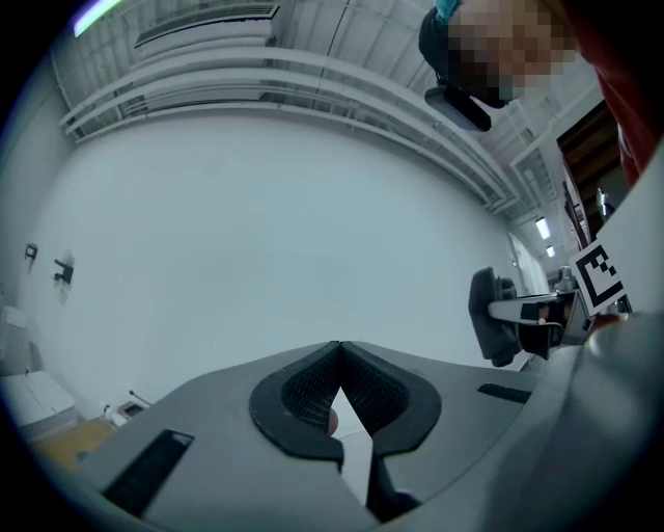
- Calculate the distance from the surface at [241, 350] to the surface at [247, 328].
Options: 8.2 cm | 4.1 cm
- 8.2 cm
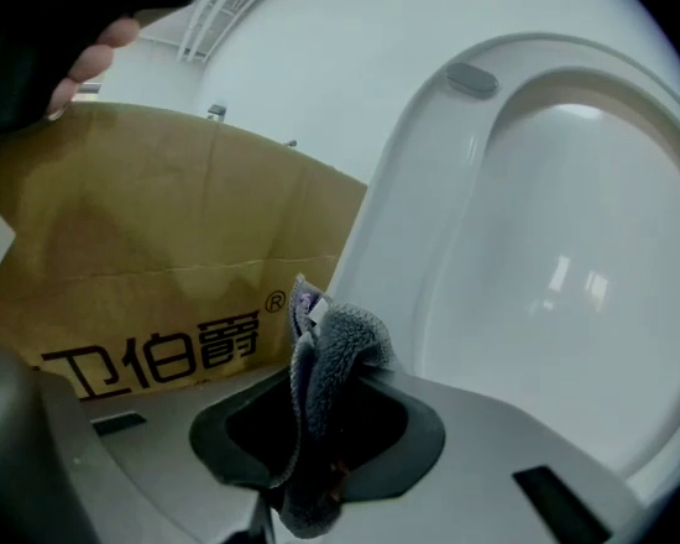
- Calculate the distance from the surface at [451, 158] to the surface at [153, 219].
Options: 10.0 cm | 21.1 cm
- 21.1 cm
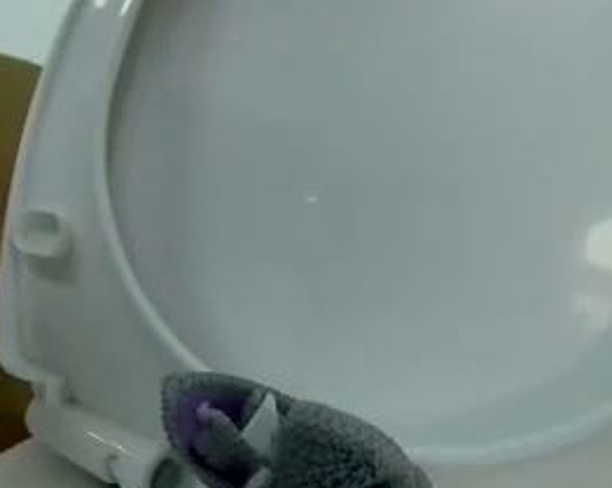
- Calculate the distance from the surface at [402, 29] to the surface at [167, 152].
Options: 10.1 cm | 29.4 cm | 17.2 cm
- 10.1 cm
